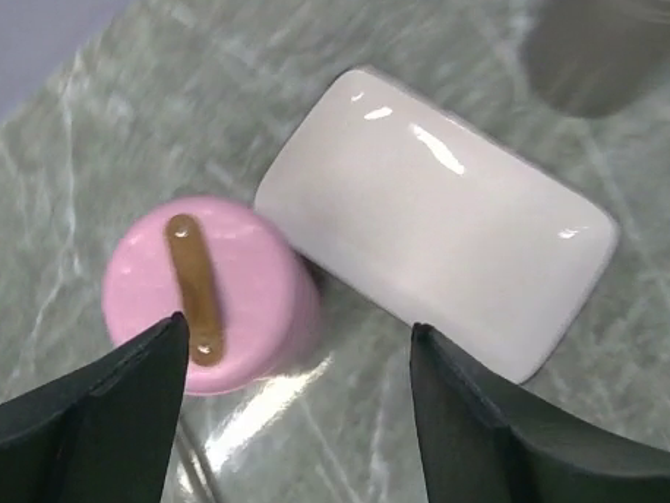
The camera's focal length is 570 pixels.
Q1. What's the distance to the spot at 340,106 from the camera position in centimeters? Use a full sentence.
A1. The distance from the camera to the spot at 340,106 is 45.8 cm.

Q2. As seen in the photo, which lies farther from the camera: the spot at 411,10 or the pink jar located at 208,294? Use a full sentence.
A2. Of the spot at 411,10 and the pink jar located at 208,294, the camera is farther from the spot at 411,10.

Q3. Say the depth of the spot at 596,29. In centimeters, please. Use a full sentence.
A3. The z-distance from the camera to the spot at 596,29 is 36.7 cm.

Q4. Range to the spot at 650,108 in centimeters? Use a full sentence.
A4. In camera coordinates, the spot at 650,108 has a depth of 46.9 cm.

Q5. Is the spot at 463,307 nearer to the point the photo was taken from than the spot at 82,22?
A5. yes

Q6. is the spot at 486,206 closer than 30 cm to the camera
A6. no

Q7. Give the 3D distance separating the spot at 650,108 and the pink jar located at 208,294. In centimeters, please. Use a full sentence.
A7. The segment joining the spot at 650,108 and the pink jar located at 208,294 has a length of 39.1 cm.

